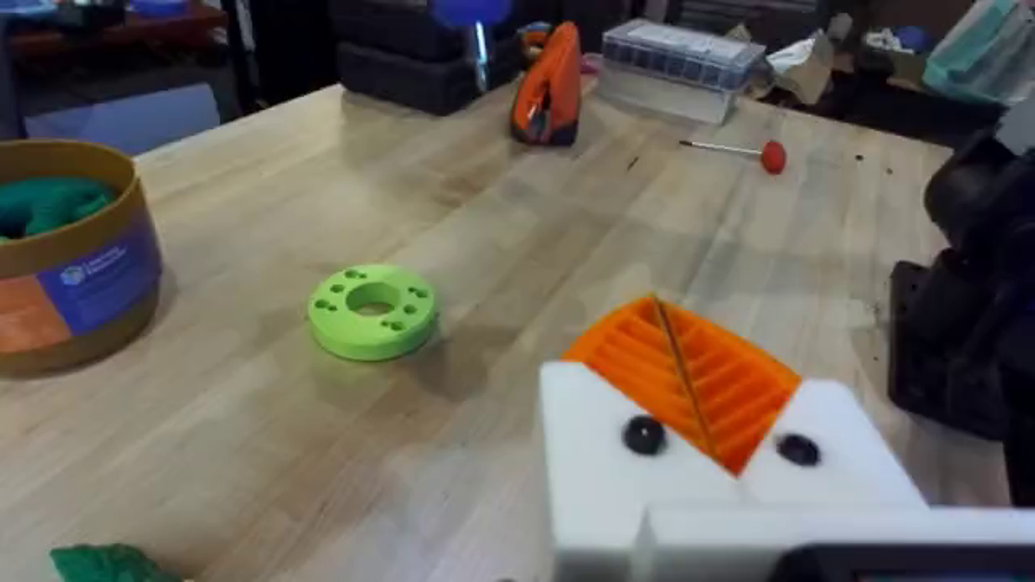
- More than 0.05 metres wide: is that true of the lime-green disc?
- Yep
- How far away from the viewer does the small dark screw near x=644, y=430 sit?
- 0.110 metres
